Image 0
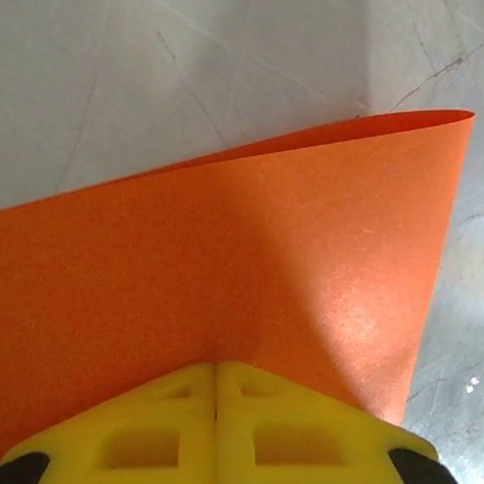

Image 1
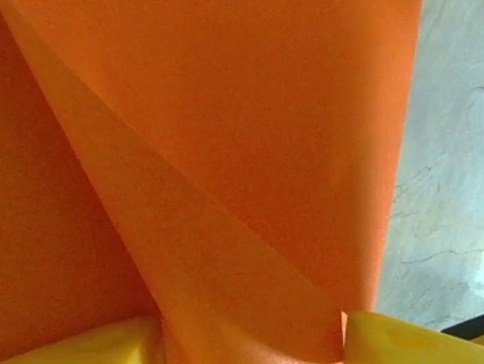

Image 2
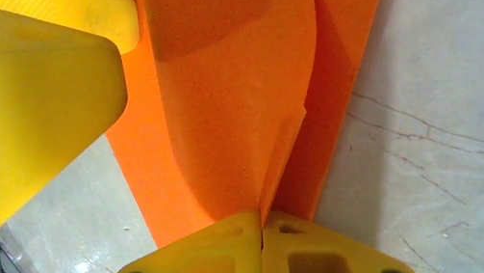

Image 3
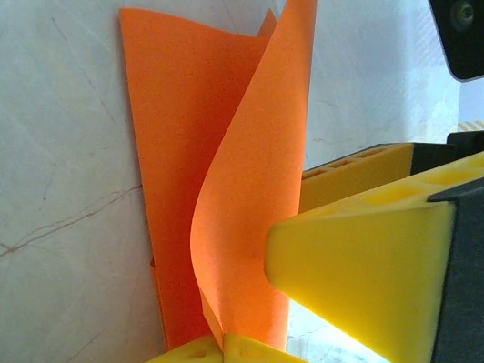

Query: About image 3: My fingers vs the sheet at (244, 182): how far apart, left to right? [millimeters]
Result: Right 6 mm.
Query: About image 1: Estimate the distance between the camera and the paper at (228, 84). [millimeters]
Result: 89 mm.
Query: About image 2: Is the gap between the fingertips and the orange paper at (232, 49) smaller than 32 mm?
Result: Nope.
